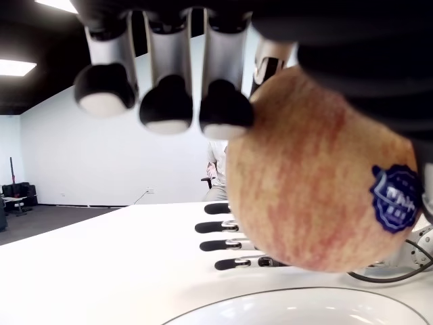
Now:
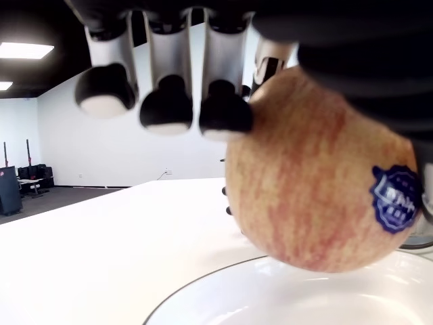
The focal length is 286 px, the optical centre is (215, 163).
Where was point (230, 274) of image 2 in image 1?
[206, 317]
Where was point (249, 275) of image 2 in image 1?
[225, 317]
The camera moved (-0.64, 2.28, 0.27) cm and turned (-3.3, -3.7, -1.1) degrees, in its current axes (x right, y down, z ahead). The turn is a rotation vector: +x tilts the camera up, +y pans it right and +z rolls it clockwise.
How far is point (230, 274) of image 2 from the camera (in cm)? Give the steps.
Same point in image 1: (206, 317)
Lens distortion: too large to triangulate
Depth ~ 17.7 cm
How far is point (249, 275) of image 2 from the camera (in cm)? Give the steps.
Same point in image 1: (225, 317)
Lens distortion: too large to triangulate
Depth ~ 17.7 cm
